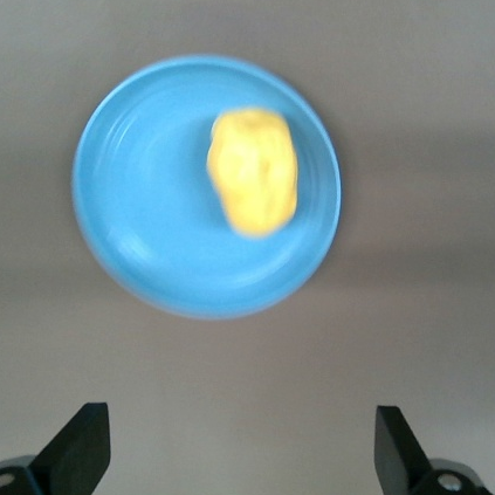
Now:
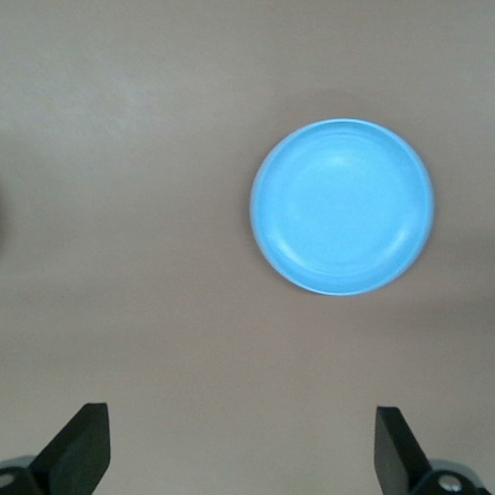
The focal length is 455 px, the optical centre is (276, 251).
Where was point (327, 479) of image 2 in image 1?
out of view
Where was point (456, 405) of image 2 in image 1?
[357, 441]
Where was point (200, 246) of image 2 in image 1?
[9, 234]
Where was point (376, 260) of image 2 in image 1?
[262, 269]
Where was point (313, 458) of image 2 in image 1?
[180, 492]
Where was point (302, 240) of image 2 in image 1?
[157, 236]
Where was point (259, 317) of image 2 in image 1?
[102, 333]
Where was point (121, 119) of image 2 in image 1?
out of view
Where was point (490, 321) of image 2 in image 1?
[408, 349]
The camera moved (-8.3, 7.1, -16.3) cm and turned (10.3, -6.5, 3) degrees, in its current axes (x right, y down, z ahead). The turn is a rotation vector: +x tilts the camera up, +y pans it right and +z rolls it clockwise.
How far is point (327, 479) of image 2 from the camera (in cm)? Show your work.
Same point in image 1: out of view, so can't triangulate
Depth ≈ 60.5 cm
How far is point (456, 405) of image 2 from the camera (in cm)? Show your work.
Same point in image 1: (357, 441)
Lens distortion: small
Without the rotation = (357, 441) rotated by (-10.3, 6.5, -3) degrees = (436, 547)
Parallax in y = 547 − 405 = 142 px
Pixels from centre = 547 − 251 = 296 px
Depth = (focal length × move down − pixels from centre × move ahead) ÷ parallax = (455 × 7.1 − 296 × (-16.3)) ÷ 142 = (3230.5 − (-4824.8)) ÷ 142 = 8055.3 ÷ 142 = 56.7 cm
